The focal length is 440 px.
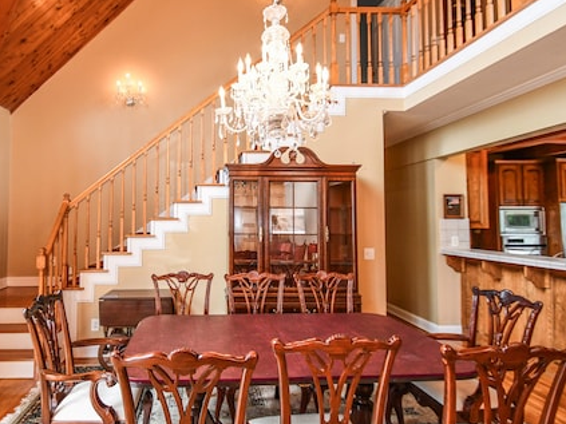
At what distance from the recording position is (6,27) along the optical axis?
3733 mm

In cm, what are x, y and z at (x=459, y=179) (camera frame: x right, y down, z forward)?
(217, -41, 573)

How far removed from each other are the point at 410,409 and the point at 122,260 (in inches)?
113

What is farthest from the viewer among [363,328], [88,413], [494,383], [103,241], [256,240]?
[103,241]

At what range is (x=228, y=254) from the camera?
420 cm

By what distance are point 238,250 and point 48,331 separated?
211 cm

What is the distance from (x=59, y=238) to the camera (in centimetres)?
415

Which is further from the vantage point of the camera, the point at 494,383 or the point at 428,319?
the point at 428,319

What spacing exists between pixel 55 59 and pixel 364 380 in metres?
5.49

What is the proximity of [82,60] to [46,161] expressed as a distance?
58.8 inches

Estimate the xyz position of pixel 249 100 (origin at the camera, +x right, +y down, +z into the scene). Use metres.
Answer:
(-0.21, -0.67, 2.60)

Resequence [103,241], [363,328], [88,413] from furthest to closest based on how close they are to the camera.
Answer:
[103,241], [363,328], [88,413]

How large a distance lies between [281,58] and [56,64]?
4.37 m

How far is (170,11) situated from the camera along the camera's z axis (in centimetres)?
603

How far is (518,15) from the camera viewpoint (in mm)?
3053

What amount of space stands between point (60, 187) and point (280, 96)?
14.6 feet

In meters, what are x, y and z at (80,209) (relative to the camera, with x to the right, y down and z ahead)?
(-2.67, -0.03, 5.55)

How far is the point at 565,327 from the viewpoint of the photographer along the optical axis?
4.13m

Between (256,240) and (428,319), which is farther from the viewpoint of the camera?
(428,319)

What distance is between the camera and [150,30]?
19.6 ft

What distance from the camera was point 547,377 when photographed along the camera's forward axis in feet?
13.6

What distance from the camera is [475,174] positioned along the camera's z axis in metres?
5.79

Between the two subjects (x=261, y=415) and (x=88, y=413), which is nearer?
(x=88, y=413)
